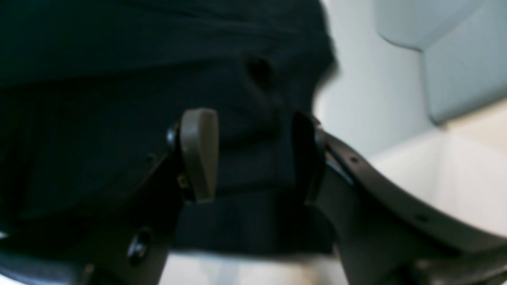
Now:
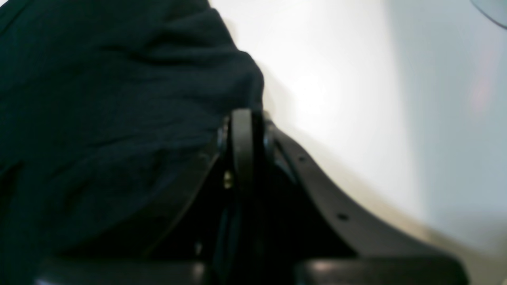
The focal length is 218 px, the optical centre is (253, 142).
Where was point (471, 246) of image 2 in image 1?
[340, 139]
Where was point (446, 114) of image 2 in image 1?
[340, 81]
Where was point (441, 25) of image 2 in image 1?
[347, 39]
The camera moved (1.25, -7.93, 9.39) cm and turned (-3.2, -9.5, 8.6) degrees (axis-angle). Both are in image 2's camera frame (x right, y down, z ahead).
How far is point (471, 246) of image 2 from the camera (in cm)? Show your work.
In image 1: (340, 139)
Lens distortion: small
With the camera's turn undone = (340, 139) rotated by (3.2, 9.5, -8.6) degrees = (383, 109)
Parallax in y = 109 − 246 = -137 px
Pixels from centre = 109 − 142 = -33 px
Depth = (focal length × move down − pixels from centre × move ahead) ÷ parallax = (218 × (-7.93) − (-33) × 9.39) ÷ (-137) = (-1728.74 − (-309.87)) ÷ (-137) = -1418.87 ÷ (-137) = 10.4 cm
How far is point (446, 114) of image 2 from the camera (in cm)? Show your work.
In image 1: (340, 81)
Lens distortion: small
With the camera's turn undone = (340, 81) rotated by (3.2, 9.5, -8.6) degrees = (375, 45)
Parallax in x = 375 − 446 = -71 px
Pixels from centre = 375 − 253 = 122 px
Depth = (focal length × move right − pixels from centre × move ahead) ÷ parallax = (218 × 1.25 − 122 × 9.39) ÷ (-71) = (272.5 − 1145.58) ÷ (-71) = -873.08 ÷ (-71) = 12.3 cm
